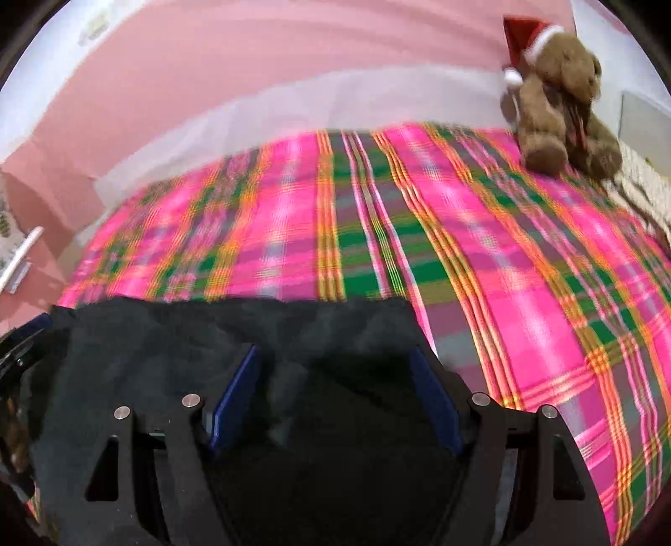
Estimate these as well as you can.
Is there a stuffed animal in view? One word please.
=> Yes
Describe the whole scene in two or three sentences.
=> A pink, green and yellow plaid cover fills most of the view, with a black cloth in front near the dark gripper fingers. A brown plush toy in a red and white hat sits at the upper right. Behind it all is pink and white fabric.
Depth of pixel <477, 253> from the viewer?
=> 0.269m.
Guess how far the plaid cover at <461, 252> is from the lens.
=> Its depth is about 0.275m.
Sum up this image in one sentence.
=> A gripper camera looks out over a bright plaid cover with a dark cloth close to the gripper and a stuffed toy at the far edge.
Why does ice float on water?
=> Ice is less dense than liquid water because water expands when it freezes.
